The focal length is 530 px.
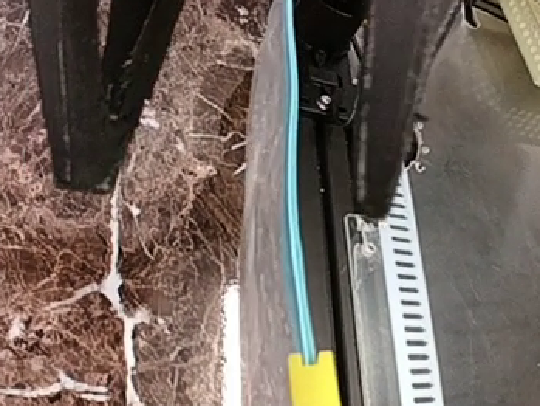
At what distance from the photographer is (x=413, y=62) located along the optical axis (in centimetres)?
6.7

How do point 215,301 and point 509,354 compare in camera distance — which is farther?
point 509,354

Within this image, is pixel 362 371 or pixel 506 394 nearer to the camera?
pixel 362 371

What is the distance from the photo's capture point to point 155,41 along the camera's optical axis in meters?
0.107

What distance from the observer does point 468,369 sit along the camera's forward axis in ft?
1.251

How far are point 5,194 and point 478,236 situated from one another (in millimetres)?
392

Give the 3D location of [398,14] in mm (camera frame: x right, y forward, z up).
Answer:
(16, 65, 25)

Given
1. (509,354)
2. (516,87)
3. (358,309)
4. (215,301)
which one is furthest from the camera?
(516,87)

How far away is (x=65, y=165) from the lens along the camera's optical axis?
83 mm

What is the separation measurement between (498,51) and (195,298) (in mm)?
546

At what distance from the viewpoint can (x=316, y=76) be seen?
1.531 ft

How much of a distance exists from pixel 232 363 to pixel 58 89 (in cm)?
27.4

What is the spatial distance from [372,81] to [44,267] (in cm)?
29.4

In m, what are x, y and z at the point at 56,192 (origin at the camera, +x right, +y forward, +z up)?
(-0.144, 0.339, 0.007)

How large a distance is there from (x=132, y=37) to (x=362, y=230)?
33.1 centimetres

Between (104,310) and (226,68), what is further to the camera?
(226,68)

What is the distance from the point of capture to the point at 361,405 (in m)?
0.339

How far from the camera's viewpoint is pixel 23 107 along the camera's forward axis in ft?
1.183

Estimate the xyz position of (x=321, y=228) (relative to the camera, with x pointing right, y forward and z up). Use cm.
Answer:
(3.9, 40.2, -1.9)

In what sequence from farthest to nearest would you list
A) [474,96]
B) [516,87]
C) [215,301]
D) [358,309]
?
[516,87] > [474,96] > [358,309] > [215,301]

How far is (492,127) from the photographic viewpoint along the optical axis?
0.554 meters

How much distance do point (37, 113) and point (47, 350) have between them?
17.3 cm

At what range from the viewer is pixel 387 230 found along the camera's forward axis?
423 mm
